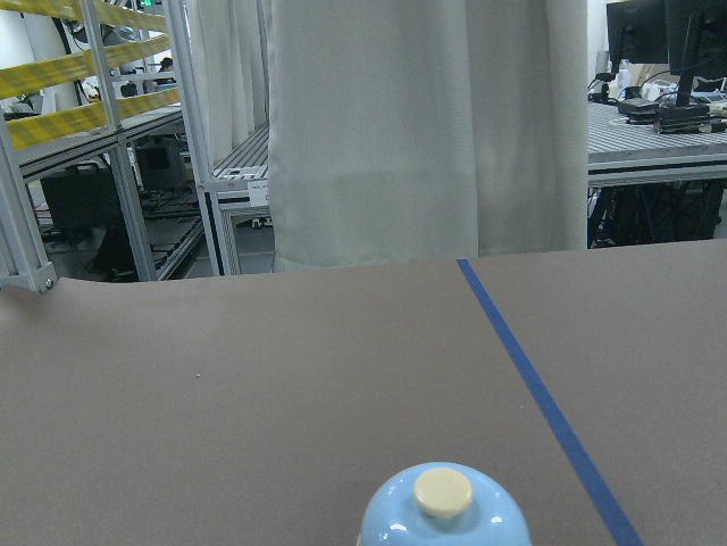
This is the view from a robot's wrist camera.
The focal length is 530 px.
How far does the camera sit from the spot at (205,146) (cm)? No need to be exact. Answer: About 105 cm from the camera.
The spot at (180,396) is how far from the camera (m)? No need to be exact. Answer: The camera is 0.33 m from the spot at (180,396).
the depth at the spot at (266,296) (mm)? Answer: 464 mm.
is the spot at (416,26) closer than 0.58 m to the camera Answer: Nope
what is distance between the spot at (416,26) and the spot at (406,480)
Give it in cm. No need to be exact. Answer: Approximately 88 cm.
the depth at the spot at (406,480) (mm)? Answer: About 195 mm.
